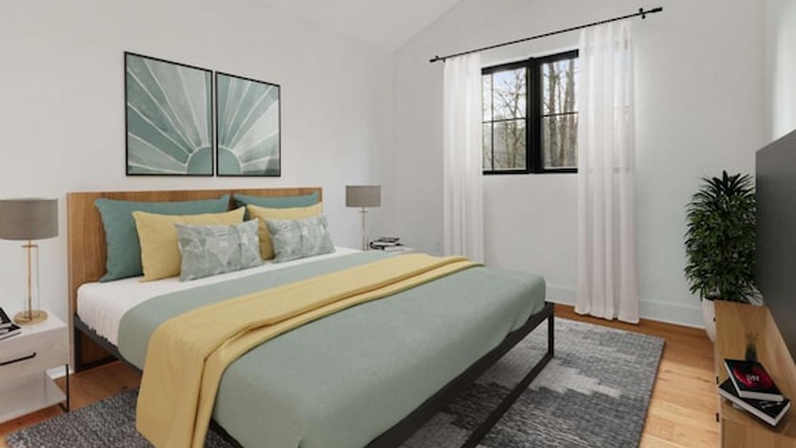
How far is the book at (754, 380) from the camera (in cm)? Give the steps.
Edge pixels: (724, 359), (784, 399)
Physical size ≈ 24.3 cm
Apparent size = √((784 − 724)² + (399 − 359)²) = 72 px
Focal length ≈ 420 px
Depth = focal length × physical size ÷ apparent size = 420 × 24.3 ÷ 72 = 141.8 cm
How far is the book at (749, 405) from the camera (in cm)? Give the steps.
Edge pixels: (717, 390), (786, 414)
Physical size ≈ 22.5 cm
Apparent size = √((786 − 717)² + (414 − 390)²) = 73 px
Depth = focal length × physical size ÷ apparent size = 420 × 22.5 ÷ 73 = 129.5 cm
